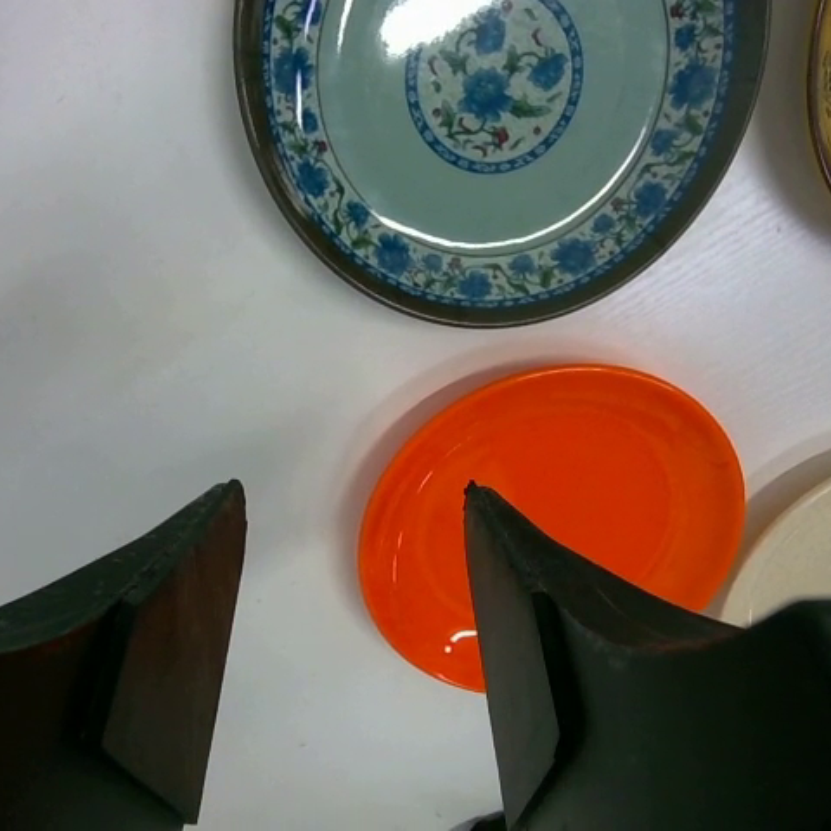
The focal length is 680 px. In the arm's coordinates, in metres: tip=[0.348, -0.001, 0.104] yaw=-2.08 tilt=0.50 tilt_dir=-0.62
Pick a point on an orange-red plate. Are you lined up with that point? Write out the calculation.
Orange-red plate: at (568, 502)
Going straight down, the gripper lands at: (347, 370)
Gap right in the picture ≈ 0.086 m
Gap up in the picture ≈ -0.057 m
Picture right, in the arm's axes = (cos(yaw), sin(yaw)) = (cos(-2.08), sin(-2.08)) = (-0.487, -0.873)
Picture up, in the arm's axes = (-sin(yaw), cos(yaw)) = (0.873, -0.487)
Move = gap right × picture right + gap up × picture up = 0.086 × (-0.487, -0.873) + (-0.057) × (0.873, -0.487) = (-0.092, -0.047) m
Goal = tip + move = (0.348, -0.001) + (-0.092, -0.047) = (0.256, -0.048) m
Distance to move = √((-0.092)² + (-0.047)²) = 0.103 m
Lined up (within 0.02 m)? 0.103 ≥ 0.02, so no
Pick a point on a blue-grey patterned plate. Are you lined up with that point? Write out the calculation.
Blue-grey patterned plate: at (499, 141)
Going straight down, the gripper lands at: (347, 370)
Gap right in the picture ≈ 0.049 m
Gap up in the picture ≈ 0.074 m
Picture right, in the arm's axes = (cos(yaw), sin(yaw)) = (cos(-2.08), sin(-2.08)) = (-0.487, -0.873)
Picture up, in the arm's axes = (-sin(yaw), cos(yaw)) = (0.873, -0.487)
Move = gap right × picture right + gap up × picture up = 0.049 × (-0.487, -0.873) + 0.074 × (0.873, -0.487) = (0.041, -0.079) m
Goal = tip + move = (0.348, -0.001) + (0.041, -0.079) = (0.389, -0.080) m
Distance to move = √(0.041² + (-0.079)²) = 0.089 m
Lined up (within 0.02 m)? 0.089 ≥ 0.02, so no
